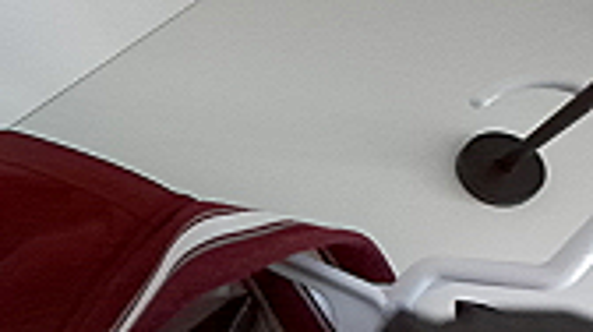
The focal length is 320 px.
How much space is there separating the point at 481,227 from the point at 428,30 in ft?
0.550

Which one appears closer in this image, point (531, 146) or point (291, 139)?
point (531, 146)

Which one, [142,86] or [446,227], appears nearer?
[446,227]

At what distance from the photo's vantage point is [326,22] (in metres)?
0.270

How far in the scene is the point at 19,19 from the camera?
209 millimetres

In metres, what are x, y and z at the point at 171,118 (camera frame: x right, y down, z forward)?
(-0.091, -0.043, 0.239)

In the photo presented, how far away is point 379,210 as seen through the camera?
0.210 meters

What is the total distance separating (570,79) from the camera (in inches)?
9.57

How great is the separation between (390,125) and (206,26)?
6.90 inches

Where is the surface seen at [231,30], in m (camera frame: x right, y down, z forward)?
(-0.052, -0.123, 0.269)

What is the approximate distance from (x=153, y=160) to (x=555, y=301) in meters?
0.275

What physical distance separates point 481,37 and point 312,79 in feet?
0.480

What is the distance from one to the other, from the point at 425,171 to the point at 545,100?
0.374ft

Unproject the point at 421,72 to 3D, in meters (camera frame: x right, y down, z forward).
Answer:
(0.102, -0.081, 0.250)

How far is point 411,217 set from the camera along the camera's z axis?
0.680 feet

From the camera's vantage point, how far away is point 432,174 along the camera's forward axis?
0.218 m

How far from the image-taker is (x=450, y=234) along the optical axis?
202 mm

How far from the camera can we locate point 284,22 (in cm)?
27.1

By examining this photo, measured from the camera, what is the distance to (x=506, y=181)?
207 millimetres

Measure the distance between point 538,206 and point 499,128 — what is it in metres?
0.060
